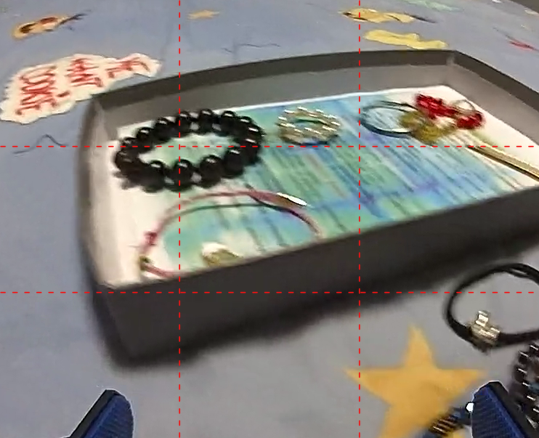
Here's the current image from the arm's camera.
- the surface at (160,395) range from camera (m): 0.14
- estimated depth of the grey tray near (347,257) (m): 0.16
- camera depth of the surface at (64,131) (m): 0.29
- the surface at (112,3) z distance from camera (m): 0.67
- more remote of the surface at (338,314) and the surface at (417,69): surface at (417,69)
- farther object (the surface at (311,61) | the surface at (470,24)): surface at (470,24)
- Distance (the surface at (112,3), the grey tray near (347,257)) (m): 0.70
